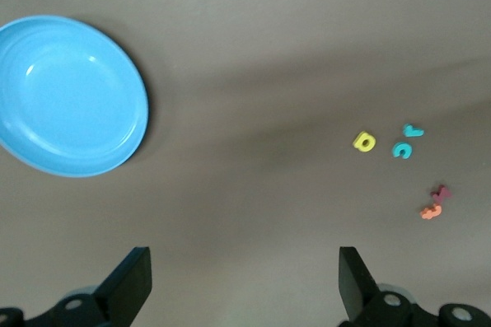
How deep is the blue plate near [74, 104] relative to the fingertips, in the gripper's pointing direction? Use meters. 0.245
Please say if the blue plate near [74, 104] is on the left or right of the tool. left
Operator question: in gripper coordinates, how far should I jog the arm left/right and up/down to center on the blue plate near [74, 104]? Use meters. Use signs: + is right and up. [-0.233, 0.078]
